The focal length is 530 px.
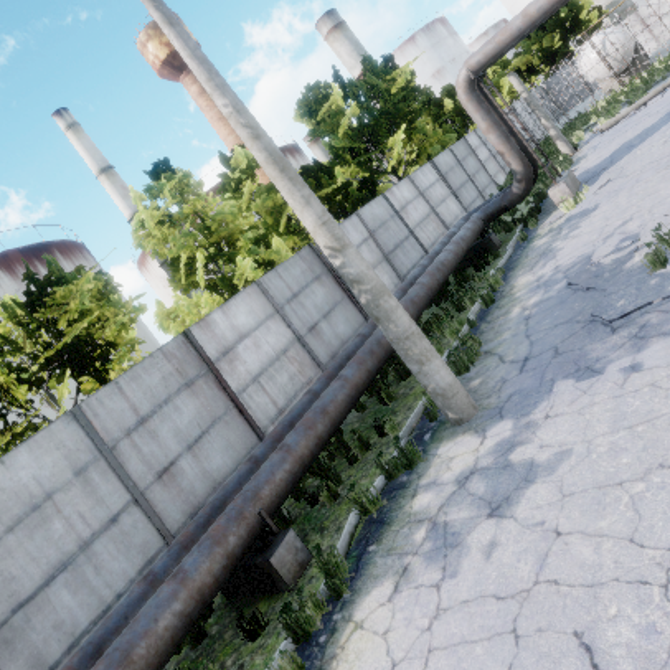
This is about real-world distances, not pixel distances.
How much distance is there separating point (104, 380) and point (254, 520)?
8.16 meters

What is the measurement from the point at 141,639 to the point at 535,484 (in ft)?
14.6

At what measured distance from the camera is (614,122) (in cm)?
2366

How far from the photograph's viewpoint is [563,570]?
4.71 meters

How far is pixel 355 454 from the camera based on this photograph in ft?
32.4

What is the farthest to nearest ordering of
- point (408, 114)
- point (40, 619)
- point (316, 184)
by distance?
point (408, 114) → point (316, 184) → point (40, 619)

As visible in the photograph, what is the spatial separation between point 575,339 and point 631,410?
2.43 m

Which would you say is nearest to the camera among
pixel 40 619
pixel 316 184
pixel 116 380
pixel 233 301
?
pixel 40 619

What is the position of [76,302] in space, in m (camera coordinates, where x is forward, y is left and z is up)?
(11.64, 5.96, 0.77)

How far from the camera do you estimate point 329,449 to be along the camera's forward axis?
10268 mm

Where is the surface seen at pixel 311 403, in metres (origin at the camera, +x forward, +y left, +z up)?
(10.11, 0.49, -1.24)

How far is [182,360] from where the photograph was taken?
10761 mm

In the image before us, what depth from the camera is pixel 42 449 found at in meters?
8.28

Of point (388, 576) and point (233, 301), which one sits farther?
point (233, 301)

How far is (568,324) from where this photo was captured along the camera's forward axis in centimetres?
881

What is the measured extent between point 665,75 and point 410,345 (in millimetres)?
27315

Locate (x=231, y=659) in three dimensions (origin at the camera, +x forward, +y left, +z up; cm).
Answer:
(672, 129, -389)

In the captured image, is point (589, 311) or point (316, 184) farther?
point (316, 184)

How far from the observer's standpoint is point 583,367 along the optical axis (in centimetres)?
735

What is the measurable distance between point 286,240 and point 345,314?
7.04 meters

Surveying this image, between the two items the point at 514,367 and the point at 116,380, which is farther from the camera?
the point at 116,380

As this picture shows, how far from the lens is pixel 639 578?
13.8 ft

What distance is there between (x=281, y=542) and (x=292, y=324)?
7.00m
